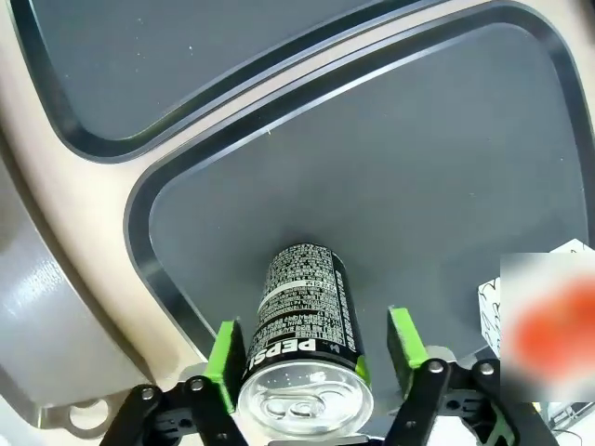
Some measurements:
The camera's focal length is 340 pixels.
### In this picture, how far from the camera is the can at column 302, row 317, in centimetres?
~13.0 cm

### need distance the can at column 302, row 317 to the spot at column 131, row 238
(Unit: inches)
~5.7 in

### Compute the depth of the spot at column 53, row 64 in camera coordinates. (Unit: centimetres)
~17.2 cm

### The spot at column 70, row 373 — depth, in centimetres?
~26.7 cm

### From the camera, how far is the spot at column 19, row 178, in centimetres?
~19.8 cm

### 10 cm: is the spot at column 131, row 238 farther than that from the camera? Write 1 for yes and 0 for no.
1

